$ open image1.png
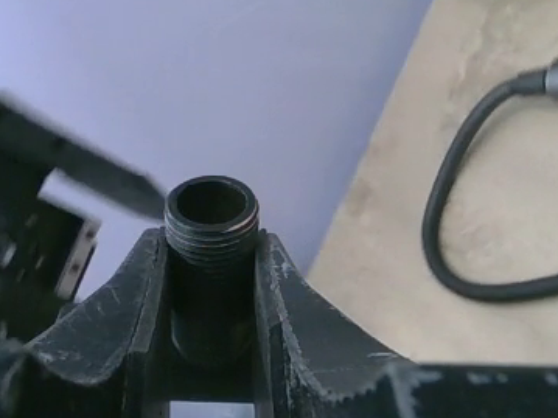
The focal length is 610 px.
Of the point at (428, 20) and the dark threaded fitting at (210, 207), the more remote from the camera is the point at (428, 20).
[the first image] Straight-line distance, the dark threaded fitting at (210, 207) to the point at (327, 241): twenty-three inches.
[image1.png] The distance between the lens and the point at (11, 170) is twelve inches.
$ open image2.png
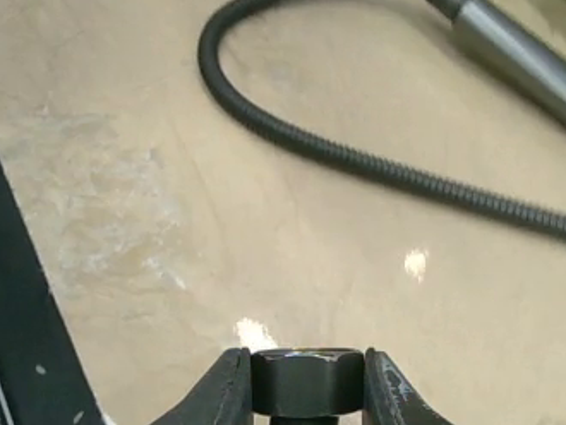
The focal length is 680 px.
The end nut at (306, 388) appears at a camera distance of five inches.
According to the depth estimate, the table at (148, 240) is fifteen inches from the camera.
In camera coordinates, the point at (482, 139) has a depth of seventeen inches.
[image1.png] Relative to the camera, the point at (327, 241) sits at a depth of twenty-eight inches.
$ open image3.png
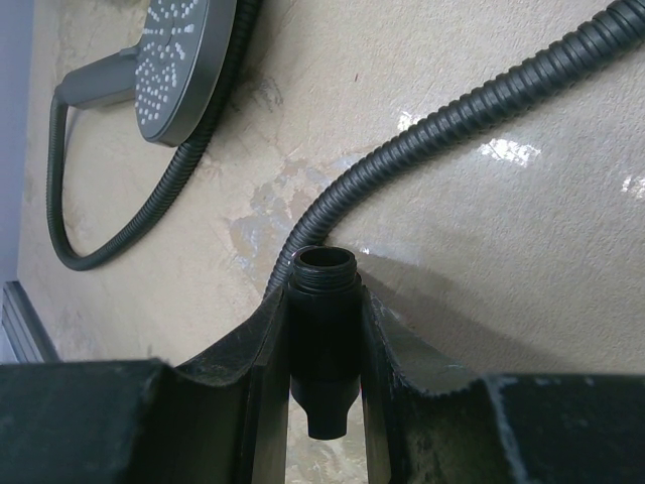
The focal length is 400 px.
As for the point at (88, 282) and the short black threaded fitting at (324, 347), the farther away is the point at (88, 282).
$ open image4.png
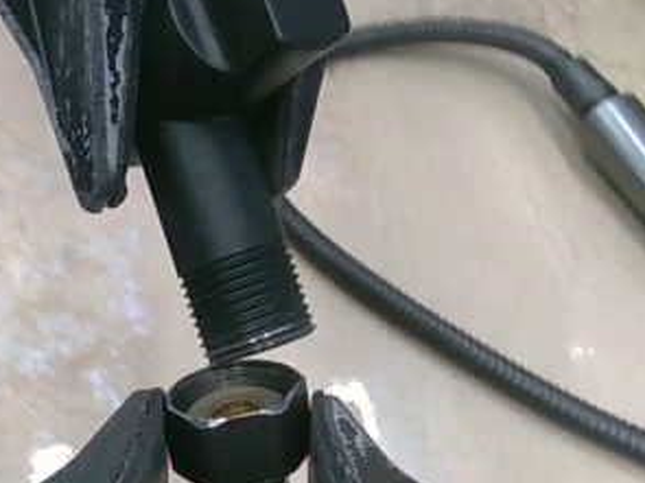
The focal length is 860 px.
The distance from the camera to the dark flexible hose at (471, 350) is fourteen inches.
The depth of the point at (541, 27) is nineteen inches.
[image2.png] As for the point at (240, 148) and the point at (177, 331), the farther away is the point at (240, 148).
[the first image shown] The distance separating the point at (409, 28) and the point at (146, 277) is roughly twenty-six inches.
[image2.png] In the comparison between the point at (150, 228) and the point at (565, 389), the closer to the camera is the point at (565, 389).
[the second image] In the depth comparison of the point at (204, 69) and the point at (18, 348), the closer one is the point at (18, 348).
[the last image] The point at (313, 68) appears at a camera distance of six inches.
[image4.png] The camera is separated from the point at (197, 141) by five inches.
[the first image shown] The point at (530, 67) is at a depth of twenty inches.
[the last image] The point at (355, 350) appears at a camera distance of fifteen inches.
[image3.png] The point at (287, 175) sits eight inches from the camera.
